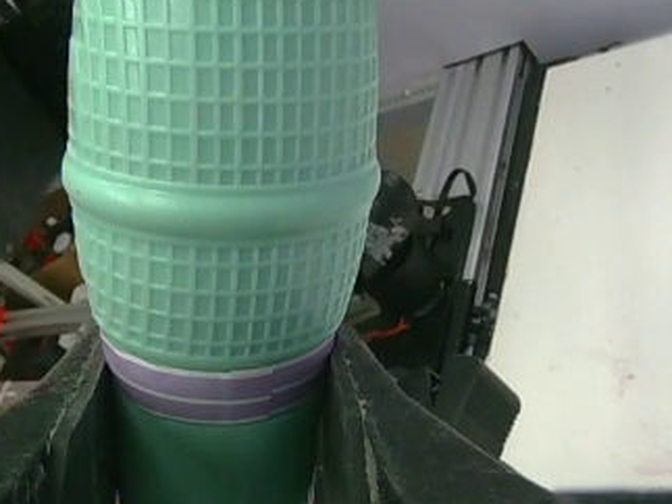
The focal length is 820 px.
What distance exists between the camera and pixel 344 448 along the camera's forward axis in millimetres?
100

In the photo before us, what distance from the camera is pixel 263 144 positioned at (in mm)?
97

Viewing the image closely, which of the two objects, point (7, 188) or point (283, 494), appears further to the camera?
point (7, 188)

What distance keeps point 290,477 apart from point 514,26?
0.761 metres

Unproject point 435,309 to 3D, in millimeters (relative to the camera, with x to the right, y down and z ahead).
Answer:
(82, 47, 693)

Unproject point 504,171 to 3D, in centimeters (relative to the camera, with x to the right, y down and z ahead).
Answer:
(15.1, -7.3, 75.6)

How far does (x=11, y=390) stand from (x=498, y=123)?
0.685 meters

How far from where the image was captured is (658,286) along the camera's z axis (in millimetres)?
593

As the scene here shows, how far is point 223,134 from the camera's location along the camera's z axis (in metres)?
0.096

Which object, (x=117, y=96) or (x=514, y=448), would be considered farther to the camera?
(x=514, y=448)

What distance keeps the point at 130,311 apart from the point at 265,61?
0.038 metres

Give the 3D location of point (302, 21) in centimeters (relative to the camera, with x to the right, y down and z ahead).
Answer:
(-0.4, -2.7, 9.5)

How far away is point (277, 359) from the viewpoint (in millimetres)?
113

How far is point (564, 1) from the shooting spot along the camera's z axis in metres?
0.778

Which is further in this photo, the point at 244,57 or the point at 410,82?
the point at 410,82

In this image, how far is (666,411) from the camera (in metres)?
0.539

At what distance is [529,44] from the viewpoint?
2.734ft

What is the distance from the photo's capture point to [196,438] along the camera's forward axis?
115mm

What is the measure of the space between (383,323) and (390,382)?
1.968 feet

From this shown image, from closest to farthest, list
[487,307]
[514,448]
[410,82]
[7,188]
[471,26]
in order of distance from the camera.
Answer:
[7,188] < [514,448] < [487,307] < [471,26] < [410,82]

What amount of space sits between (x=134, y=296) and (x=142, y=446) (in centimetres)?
2.5

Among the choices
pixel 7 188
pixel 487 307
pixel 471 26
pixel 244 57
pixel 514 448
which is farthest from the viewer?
pixel 471 26

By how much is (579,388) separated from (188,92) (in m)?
0.537
